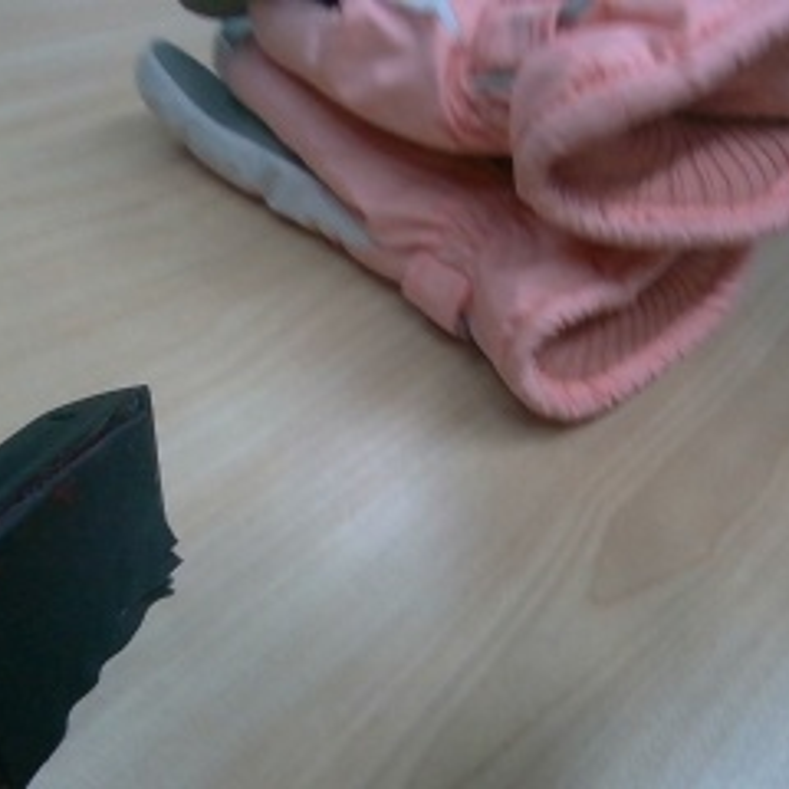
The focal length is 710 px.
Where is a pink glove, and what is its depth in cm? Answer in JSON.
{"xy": [580, 313], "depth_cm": 18.1}
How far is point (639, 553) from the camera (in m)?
0.168
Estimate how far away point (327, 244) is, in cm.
23.6
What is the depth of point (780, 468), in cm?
18.9
